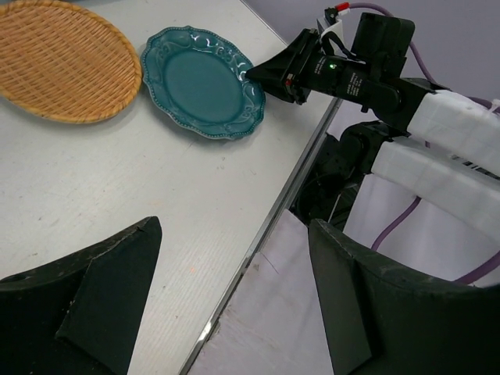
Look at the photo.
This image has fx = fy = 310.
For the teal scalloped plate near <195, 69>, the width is 8 inches.
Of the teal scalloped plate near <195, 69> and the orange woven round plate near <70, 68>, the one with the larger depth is the teal scalloped plate.
